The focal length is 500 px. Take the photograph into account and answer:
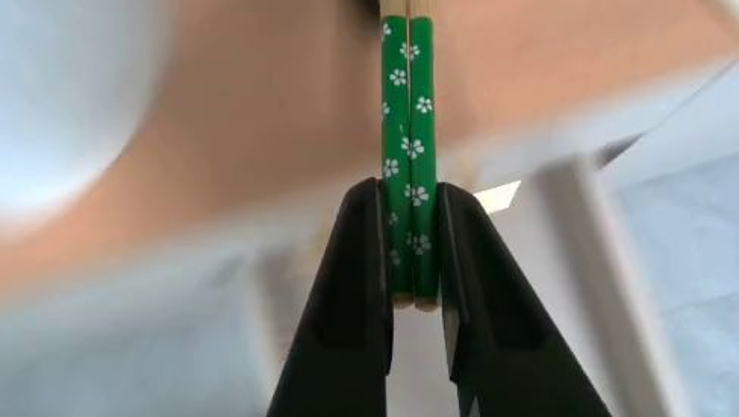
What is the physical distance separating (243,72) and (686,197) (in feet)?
2.942

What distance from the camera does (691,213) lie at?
33.96 inches

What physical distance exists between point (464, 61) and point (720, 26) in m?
0.094

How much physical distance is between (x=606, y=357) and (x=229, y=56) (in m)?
0.506

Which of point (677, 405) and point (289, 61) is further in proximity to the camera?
point (677, 405)

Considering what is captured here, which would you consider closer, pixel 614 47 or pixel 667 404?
pixel 614 47

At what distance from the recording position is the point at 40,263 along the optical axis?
0.220 m

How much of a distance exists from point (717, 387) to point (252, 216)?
95.6 centimetres

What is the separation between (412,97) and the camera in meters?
0.153

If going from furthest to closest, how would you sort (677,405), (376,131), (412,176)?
(677,405)
(376,131)
(412,176)

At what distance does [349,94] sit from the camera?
0.206 meters

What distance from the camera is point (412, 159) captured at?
0.486 feet

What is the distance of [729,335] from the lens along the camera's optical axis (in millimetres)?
838

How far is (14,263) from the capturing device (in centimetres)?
22.3

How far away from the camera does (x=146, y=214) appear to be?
0.213 meters

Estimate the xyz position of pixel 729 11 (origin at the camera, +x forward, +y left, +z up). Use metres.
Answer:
(0.180, -0.132, 0.072)

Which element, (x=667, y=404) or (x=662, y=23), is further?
(x=667, y=404)

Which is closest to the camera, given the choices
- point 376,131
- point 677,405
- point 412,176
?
point 412,176

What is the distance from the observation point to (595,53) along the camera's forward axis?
0.191m

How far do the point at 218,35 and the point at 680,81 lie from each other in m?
0.191

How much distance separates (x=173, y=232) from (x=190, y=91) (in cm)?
6.3

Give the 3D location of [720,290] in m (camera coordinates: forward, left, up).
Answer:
(0.846, -0.607, -0.142)

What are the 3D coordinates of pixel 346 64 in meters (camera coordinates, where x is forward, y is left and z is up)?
(0.208, 0.010, 0.060)
